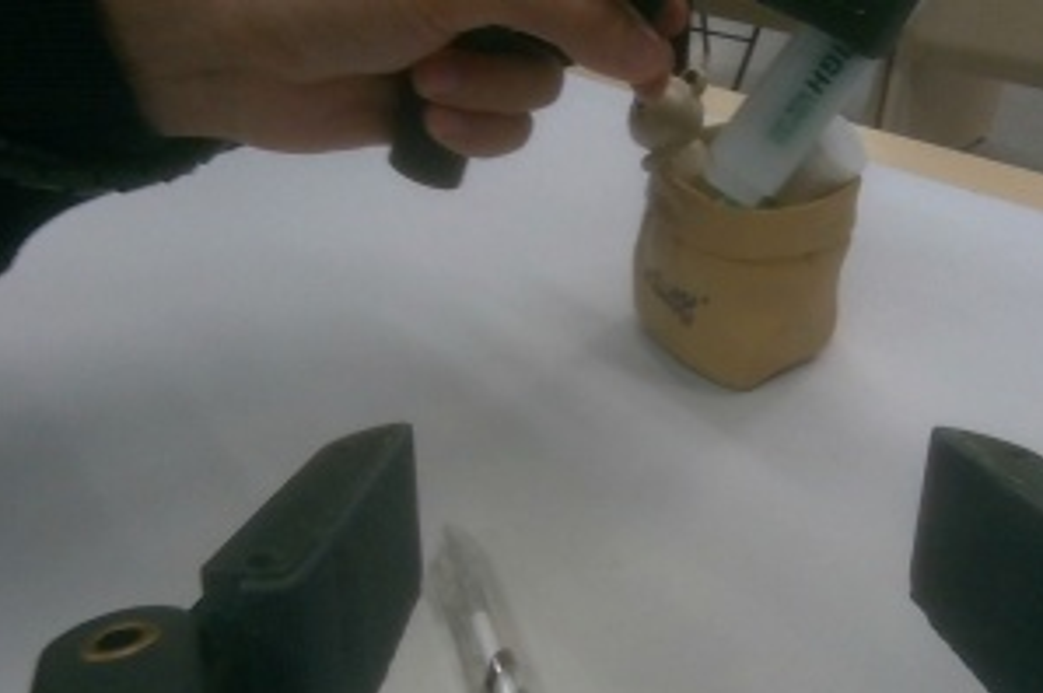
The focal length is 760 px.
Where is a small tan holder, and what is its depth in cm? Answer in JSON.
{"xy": [736, 264], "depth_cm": 26.1}
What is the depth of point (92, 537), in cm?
25.4
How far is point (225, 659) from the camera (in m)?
0.065
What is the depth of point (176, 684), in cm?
5.6
